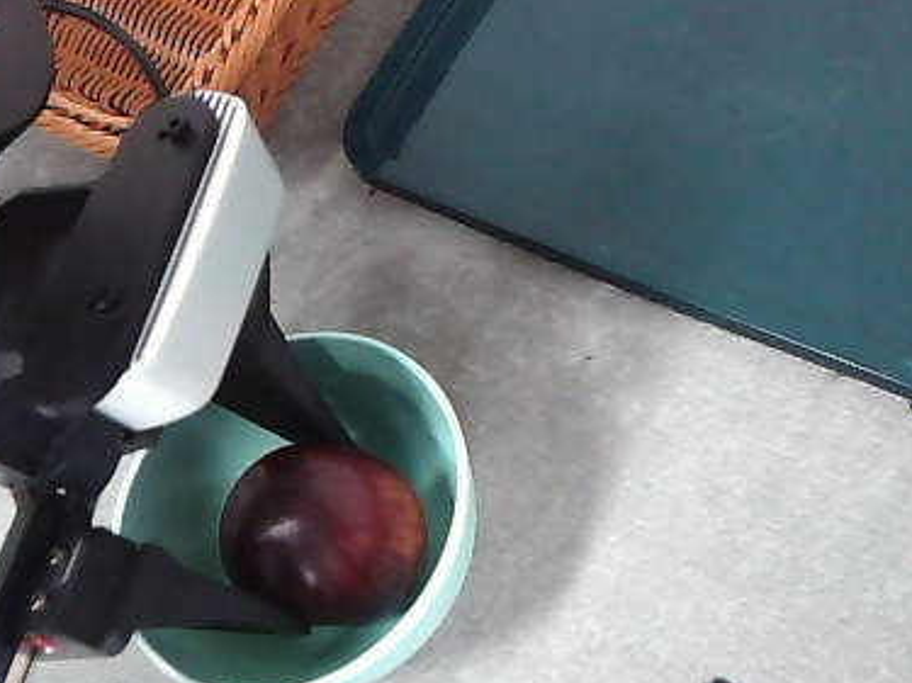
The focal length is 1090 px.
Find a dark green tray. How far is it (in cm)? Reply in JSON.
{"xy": [786, 120], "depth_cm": 38.4}
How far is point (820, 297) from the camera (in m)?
0.357
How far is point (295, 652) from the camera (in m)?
0.336
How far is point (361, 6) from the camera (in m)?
0.473
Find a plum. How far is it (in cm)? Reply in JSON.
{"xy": [327, 528], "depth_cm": 31.3}
